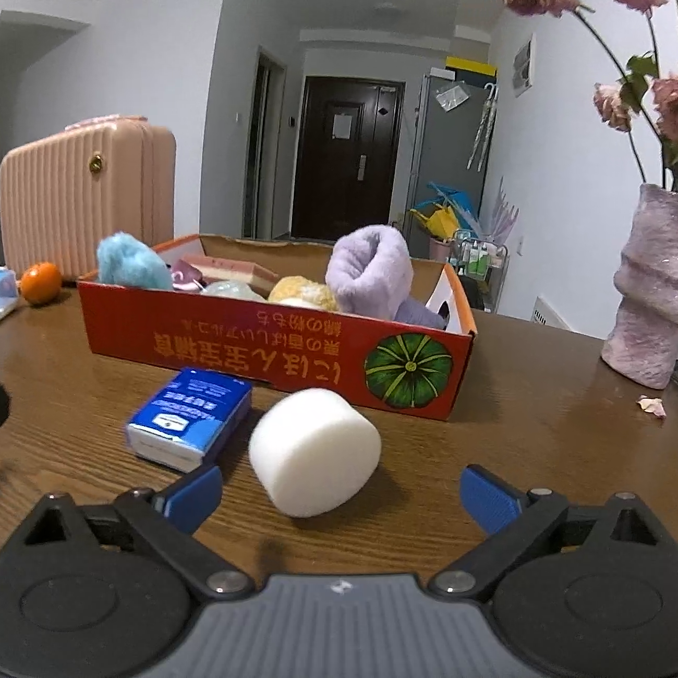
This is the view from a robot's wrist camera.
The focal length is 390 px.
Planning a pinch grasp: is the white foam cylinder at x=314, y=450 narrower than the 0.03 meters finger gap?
No.

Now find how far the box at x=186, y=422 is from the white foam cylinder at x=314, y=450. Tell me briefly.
Close to 0.085 meters.

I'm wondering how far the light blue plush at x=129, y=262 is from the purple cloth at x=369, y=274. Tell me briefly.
About 0.181 meters, straight-line.

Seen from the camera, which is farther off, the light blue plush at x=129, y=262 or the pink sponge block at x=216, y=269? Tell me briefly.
The farther one is the pink sponge block.

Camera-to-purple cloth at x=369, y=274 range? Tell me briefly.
Estimated at 0.263 meters.

